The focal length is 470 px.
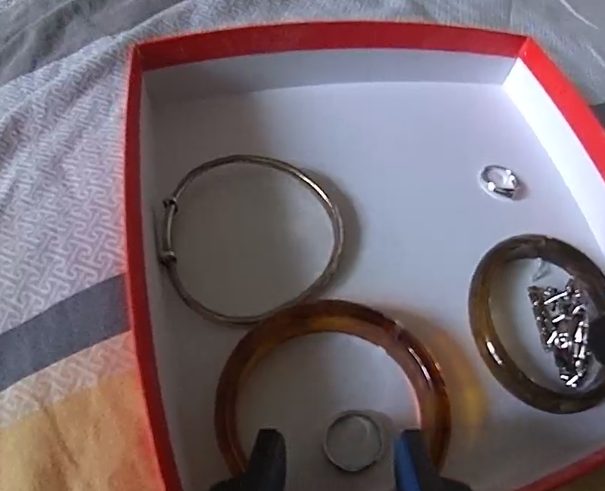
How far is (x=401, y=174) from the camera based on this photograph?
20.2 cm

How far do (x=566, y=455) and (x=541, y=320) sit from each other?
0.180ft

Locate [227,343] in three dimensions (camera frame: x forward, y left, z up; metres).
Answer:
(0.151, 0.025, -0.032)

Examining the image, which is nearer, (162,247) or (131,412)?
(131,412)

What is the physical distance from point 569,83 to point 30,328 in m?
0.264

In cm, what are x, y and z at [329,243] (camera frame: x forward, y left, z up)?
(17.8, -1.0, 0.1)

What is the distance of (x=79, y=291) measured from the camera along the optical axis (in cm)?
15.9

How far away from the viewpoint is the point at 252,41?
0.199m

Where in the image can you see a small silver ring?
[355,440]

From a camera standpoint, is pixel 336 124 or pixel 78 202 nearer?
pixel 78 202

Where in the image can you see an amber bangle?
(242, 372)

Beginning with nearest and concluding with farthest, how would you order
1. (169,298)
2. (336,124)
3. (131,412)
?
1. (131,412)
2. (169,298)
3. (336,124)

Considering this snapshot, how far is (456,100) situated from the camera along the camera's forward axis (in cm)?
23.5

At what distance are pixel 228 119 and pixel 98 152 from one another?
63 millimetres

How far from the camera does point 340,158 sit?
20.3 centimetres

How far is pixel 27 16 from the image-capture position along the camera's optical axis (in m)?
0.291

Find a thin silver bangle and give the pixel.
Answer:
(333, 214)

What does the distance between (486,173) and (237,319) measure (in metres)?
0.136

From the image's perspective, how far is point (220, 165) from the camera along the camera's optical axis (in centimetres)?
19.4

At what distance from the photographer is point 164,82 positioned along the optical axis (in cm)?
20.1
